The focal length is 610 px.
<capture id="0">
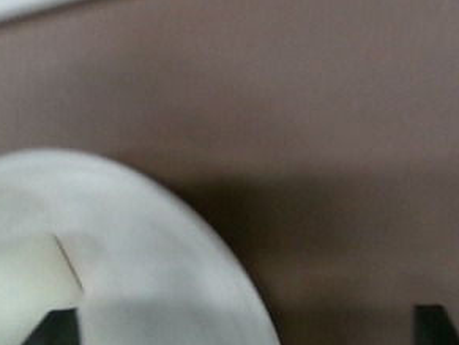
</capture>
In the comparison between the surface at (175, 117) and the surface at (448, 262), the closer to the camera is the surface at (448, 262).
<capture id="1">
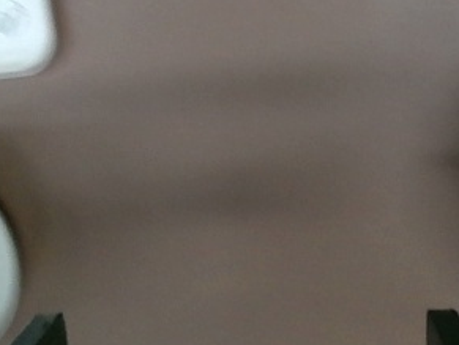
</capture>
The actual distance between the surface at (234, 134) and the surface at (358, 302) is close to 17.9 centimeters.
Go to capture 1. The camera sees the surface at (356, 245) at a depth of 51.5 centimeters.
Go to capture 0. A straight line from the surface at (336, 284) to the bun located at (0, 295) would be 12.0 centimeters long.
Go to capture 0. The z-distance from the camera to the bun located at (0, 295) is 23.1 centimeters.
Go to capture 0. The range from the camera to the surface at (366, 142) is 21.1 centimeters.
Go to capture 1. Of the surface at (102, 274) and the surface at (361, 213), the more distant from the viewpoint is the surface at (102, 274).
